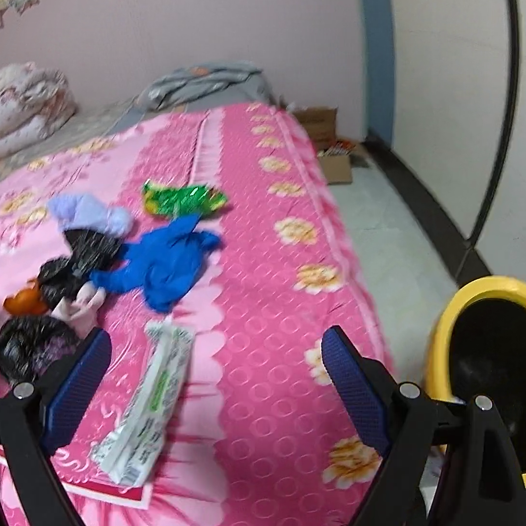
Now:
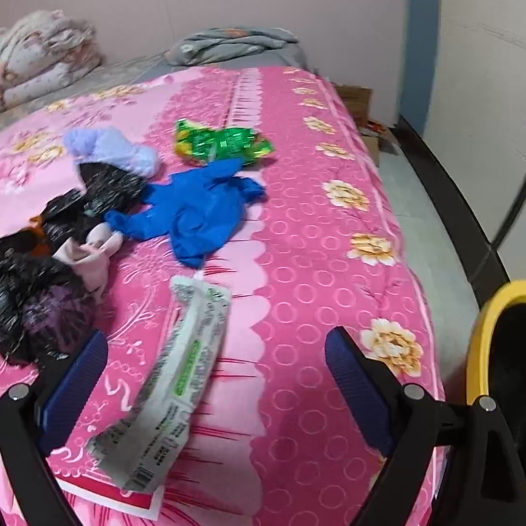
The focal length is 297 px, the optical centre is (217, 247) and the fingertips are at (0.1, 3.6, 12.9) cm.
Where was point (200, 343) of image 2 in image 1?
[168, 372]
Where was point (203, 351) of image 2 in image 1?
[171, 378]
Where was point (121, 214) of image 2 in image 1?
[102, 272]
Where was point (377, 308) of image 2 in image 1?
[321, 330]
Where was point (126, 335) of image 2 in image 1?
[115, 371]
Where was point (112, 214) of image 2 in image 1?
[95, 274]
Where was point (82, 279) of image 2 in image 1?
[75, 330]
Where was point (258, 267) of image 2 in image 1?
[216, 307]
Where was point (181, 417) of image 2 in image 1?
[156, 427]
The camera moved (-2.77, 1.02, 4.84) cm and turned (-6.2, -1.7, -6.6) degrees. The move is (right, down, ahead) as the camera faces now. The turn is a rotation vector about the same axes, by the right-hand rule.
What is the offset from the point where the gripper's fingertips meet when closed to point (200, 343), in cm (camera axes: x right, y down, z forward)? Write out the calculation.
Match in image 1: (168, 372)
Lens distortion: too large to triangulate
Depth ≈ 14.8 cm
Right of the camera ≈ -0.9 cm
Down from the camera ≈ 5.0 cm
From the fingertips = (right, down, depth) - fingertips = (-0.9, 5.0, 14.8) - (0.1, 3.6, 12.9) = (-1.0, 1.4, 1.9) cm
Between the fingers? maybe
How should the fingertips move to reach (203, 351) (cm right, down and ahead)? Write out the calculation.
Match in image 1: (171, 378)
Lens distortion: too large to triangulate
Depth ≈ 14.7 cm
Right of the camera ≈ -0.8 cm
Down from the camera ≈ 5.4 cm
From the fingertips = (right, down, depth) - fingertips = (-0.8, 5.4, 14.7) - (0.1, 3.6, 12.9) = (-0.9, 1.8, 1.8) cm
Between the fingers? no
